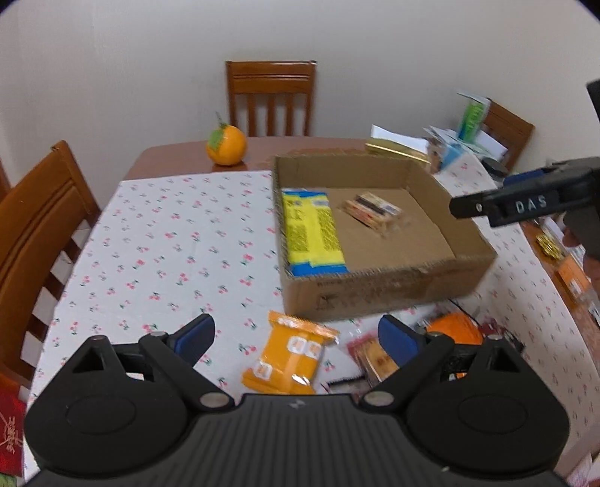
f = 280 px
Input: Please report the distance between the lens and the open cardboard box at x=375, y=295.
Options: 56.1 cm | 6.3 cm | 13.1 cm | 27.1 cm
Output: 27.1 cm
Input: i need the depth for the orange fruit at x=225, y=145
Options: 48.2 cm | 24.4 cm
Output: 48.2 cm
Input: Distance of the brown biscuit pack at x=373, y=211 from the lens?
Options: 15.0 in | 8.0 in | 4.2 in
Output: 15.0 in
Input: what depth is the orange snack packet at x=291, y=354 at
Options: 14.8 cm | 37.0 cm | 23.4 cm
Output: 23.4 cm
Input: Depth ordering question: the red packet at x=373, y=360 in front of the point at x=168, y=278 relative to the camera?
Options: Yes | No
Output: Yes
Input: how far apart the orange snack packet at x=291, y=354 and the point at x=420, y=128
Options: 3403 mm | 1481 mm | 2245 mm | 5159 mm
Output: 1481 mm
